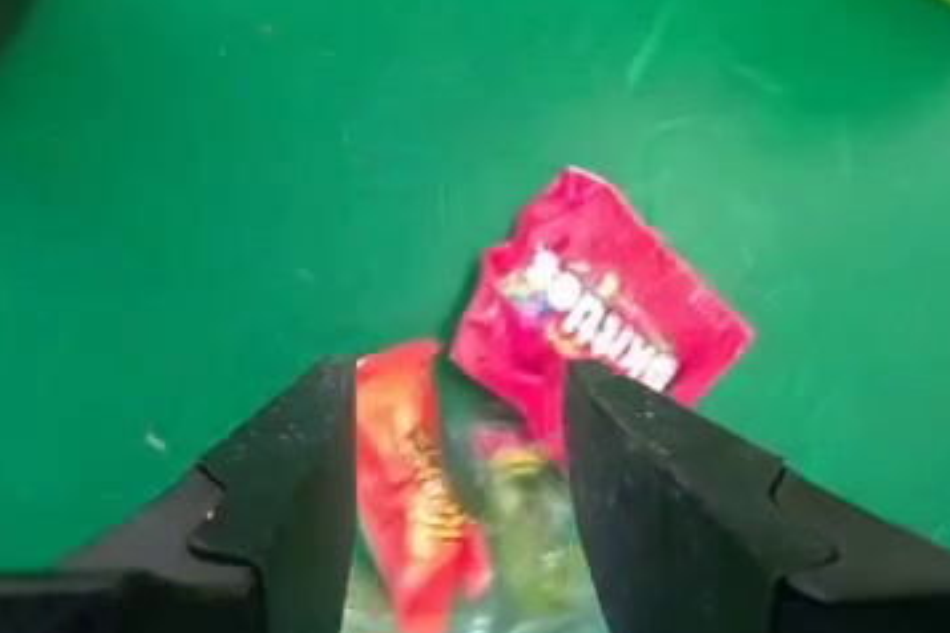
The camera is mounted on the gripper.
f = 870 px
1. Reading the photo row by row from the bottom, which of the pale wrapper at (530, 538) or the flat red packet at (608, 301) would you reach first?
The pale wrapper
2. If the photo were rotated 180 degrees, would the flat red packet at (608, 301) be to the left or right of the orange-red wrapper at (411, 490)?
Left
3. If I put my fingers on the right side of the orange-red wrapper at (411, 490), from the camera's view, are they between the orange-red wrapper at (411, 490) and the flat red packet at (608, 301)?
Yes
